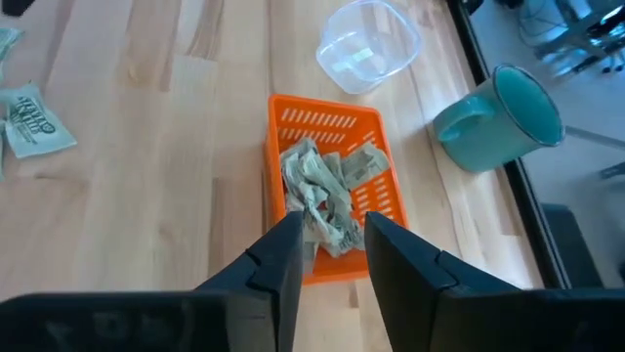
Q1. which of pixel (522,77) and pixel (104,136) does the camera see from farther away
A. pixel (104,136)
B. pixel (522,77)
A1. B

Q2. which of pixel (350,322) and pixel (229,23) does the camera see from farther away
A. pixel (229,23)
B. pixel (350,322)
A2. A

Q3. which of pixel (586,265) and pixel (342,53) does the camera see from farther away
A. pixel (586,265)
B. pixel (342,53)
A3. A

